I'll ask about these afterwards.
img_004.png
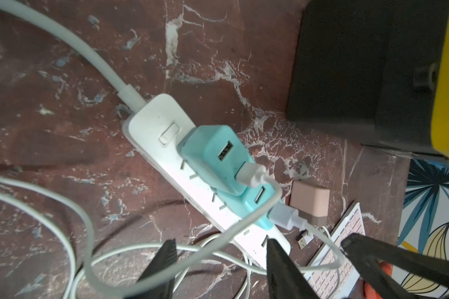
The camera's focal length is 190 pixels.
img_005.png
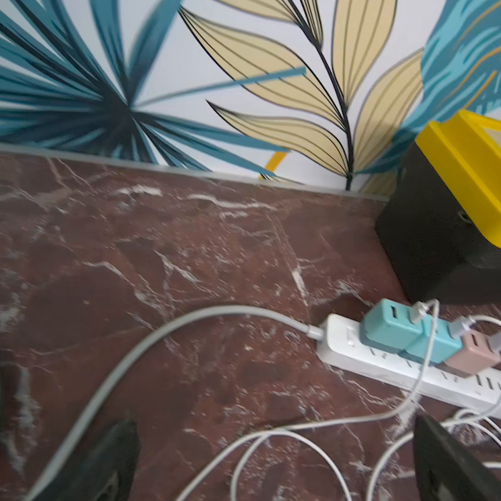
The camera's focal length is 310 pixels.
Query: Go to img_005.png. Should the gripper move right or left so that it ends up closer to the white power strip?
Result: Right.
